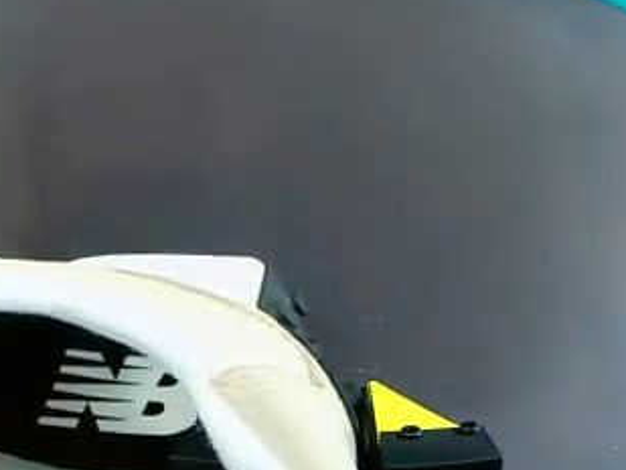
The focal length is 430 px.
**Question:** How far away from the viewer does the point at column 138, row 120 sit?
**Answer:** About 21.6 centimeters

**Question:** i need the depth for the point at column 369, row 126
**Answer:** About 24.0 centimeters

**Question:** Looking at this photo, what's the depth of the point at column 80, row 167?
**Answer:** About 20.7 centimeters

**Question:** Checking: how far is the point at column 146, row 71 from my camera right now?
**Answer:** About 22.0 centimeters

**Question:** Can you tell how far the point at column 238, row 187 is from the camera?
**Answer:** About 22.2 centimeters

**Question:** What's the distance from my viewpoint to the point at column 136, row 11?
**Answer:** About 22.2 centimeters

**Question:** Camera-to-point at column 408, row 185 range?
**Answer:** About 24.0 centimeters

**Question:** Find the distance between the point at column 80, row 167 and the point at column 136, row 11.
**Answer:** About 10.3 centimeters

